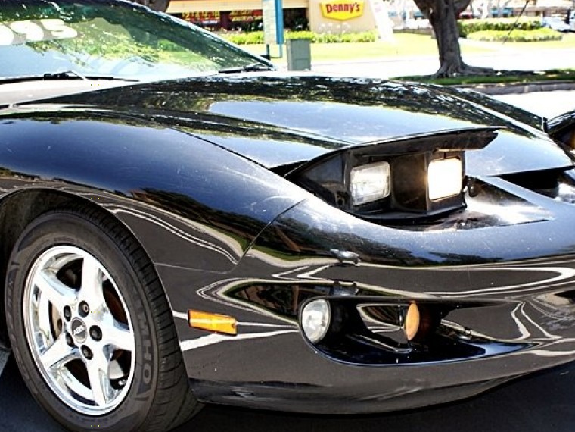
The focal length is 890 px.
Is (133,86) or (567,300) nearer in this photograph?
(567,300)

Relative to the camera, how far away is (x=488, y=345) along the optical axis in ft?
7.88

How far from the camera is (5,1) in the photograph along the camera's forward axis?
3.82 m

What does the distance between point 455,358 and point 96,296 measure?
1.08 m

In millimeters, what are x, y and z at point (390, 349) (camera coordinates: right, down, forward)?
(274, 355, 2368)

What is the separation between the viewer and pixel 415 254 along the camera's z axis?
2.31 metres

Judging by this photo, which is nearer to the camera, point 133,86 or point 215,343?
point 215,343

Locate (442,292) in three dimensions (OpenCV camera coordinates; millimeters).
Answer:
(407, 200, 2324)

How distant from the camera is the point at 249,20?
2247 inches

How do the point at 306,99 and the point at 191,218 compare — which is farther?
the point at 306,99

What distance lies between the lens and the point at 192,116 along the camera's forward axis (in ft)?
9.10

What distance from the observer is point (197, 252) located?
2403mm

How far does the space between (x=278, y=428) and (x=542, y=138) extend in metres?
1.41

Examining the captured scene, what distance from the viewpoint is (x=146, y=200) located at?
2465 mm

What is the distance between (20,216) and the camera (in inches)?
115

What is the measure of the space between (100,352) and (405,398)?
947 mm

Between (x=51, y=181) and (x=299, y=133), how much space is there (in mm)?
744

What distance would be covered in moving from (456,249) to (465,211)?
0.24 metres

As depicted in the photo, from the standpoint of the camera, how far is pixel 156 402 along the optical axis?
2532 millimetres

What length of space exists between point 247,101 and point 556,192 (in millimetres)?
1052

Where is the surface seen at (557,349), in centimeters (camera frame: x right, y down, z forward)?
(77, 38, 249)
